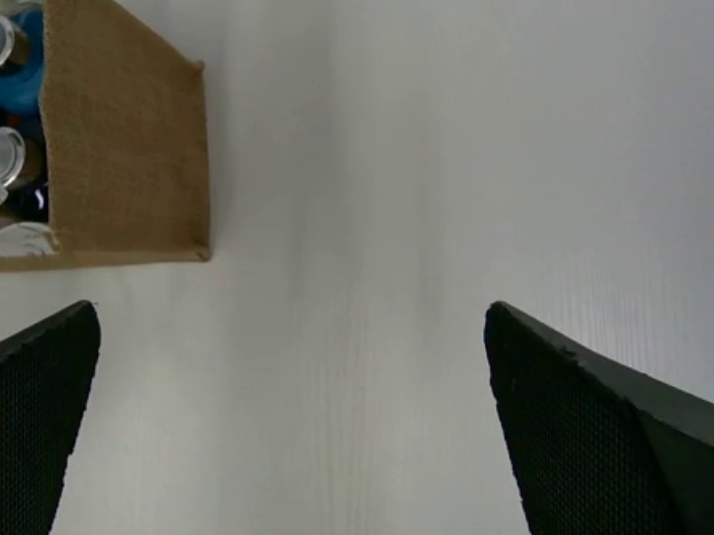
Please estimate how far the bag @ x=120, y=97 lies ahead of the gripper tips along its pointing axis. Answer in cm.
20.2cm.

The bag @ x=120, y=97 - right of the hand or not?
No.

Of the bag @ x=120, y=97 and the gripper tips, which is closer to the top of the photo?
The bag @ x=120, y=97.

